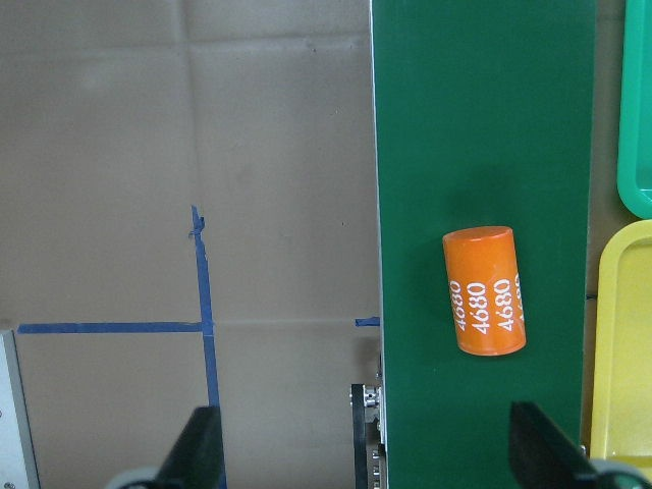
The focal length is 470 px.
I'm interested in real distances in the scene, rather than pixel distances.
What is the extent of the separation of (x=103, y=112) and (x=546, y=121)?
0.36 m

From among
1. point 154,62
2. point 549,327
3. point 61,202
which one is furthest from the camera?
point 61,202

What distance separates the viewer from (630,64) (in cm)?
35.4

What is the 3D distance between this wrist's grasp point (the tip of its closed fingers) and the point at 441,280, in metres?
0.20

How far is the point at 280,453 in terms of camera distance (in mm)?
456

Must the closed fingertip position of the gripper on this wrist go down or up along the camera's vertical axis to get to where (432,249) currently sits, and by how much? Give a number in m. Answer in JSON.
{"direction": "up", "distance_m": 0.054}

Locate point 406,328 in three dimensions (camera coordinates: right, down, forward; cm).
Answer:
(5.6, 6.5, 35.2)

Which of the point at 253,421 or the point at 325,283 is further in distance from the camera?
the point at 253,421

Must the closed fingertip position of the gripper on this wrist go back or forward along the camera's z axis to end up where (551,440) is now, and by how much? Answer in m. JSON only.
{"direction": "back", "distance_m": 0.039}

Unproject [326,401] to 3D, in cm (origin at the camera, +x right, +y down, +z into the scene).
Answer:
(-0.5, 15.1, 44.4)

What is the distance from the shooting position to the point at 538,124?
323 mm

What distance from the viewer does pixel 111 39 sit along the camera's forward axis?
401 mm

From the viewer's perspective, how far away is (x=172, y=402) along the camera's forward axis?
0.46 m

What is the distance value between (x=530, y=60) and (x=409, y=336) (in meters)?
0.21

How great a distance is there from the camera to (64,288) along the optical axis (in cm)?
44.2

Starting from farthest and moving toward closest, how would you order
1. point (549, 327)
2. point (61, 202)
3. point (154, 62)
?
point (61, 202)
point (154, 62)
point (549, 327)

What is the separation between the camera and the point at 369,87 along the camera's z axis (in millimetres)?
393

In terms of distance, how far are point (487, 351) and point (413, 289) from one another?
0.217 ft

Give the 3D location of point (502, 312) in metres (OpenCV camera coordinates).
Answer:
(0.114, 0.047, 0.314)

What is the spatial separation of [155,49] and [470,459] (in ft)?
1.39

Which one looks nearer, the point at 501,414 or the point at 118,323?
the point at 501,414

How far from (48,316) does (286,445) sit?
0.851ft

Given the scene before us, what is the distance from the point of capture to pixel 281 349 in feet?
1.44

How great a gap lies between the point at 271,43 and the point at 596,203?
1.001ft

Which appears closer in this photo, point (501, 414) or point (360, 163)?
point (501, 414)

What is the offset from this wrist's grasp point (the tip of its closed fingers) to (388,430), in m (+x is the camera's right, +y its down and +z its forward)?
(0.033, 0.087, 0.206)

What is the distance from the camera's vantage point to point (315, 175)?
1.342ft
